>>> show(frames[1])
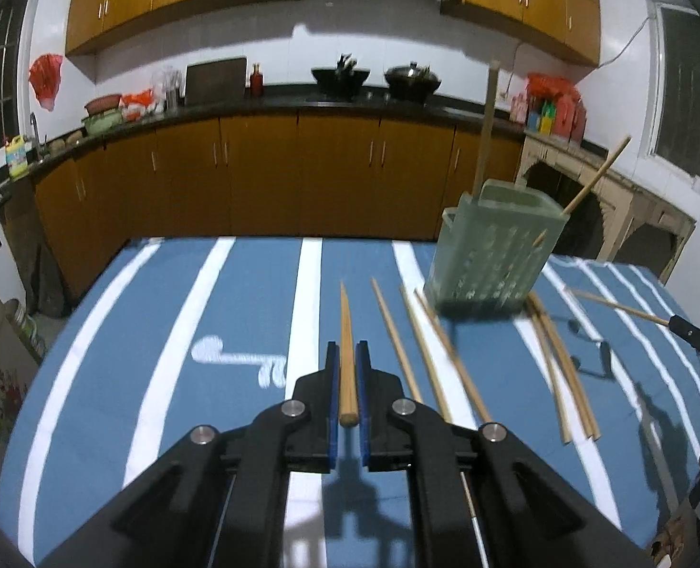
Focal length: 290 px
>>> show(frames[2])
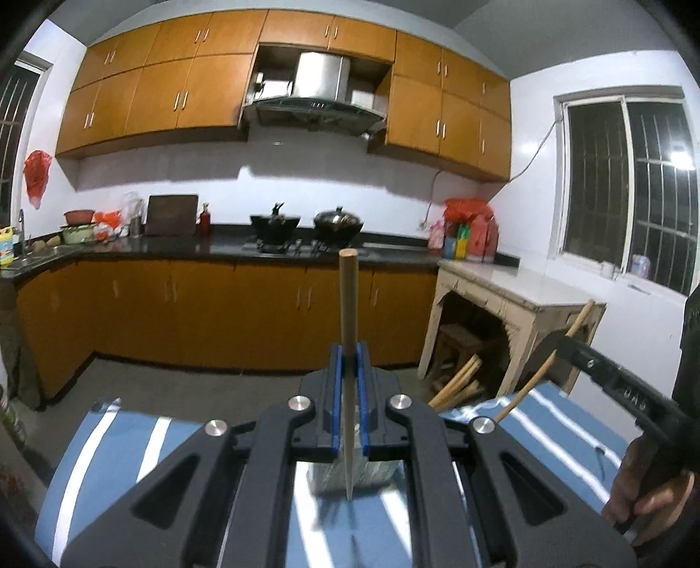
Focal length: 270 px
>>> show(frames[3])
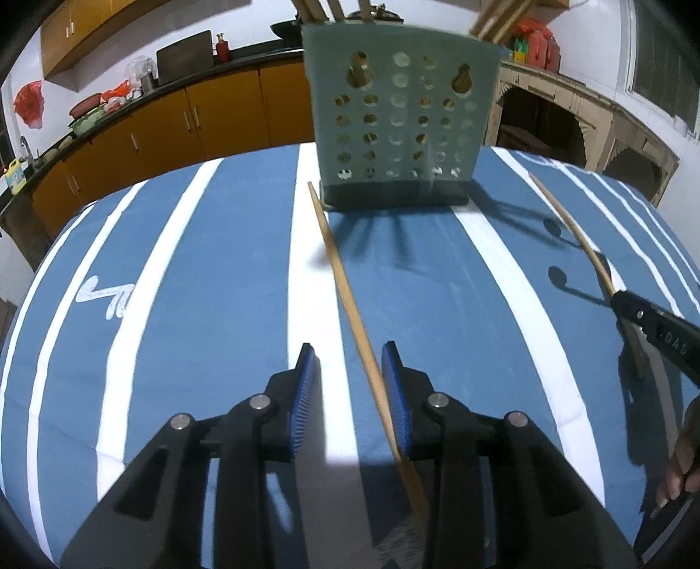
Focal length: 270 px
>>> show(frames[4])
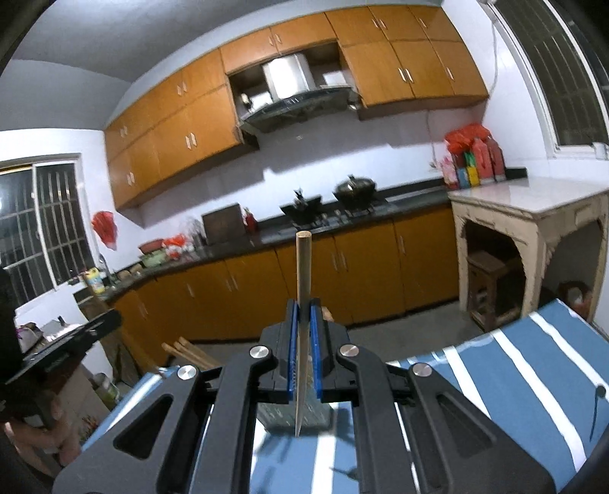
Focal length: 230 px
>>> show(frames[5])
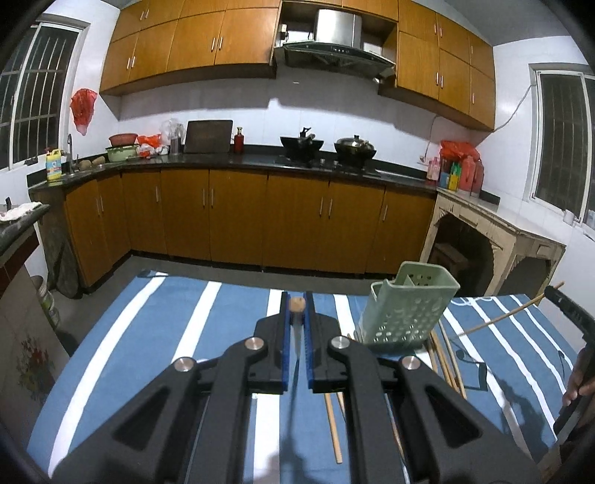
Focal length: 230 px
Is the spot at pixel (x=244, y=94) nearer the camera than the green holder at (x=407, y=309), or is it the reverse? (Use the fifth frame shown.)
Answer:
The green holder at (x=407, y=309).
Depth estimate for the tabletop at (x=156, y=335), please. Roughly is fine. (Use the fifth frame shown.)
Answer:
30 centimetres.
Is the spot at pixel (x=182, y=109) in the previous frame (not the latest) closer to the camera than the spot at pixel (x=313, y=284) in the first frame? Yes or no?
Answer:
No.
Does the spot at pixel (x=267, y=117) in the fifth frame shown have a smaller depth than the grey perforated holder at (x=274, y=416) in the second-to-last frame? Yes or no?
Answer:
No.
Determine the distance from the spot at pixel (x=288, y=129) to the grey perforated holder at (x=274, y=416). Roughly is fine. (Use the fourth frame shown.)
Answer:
197 centimetres.
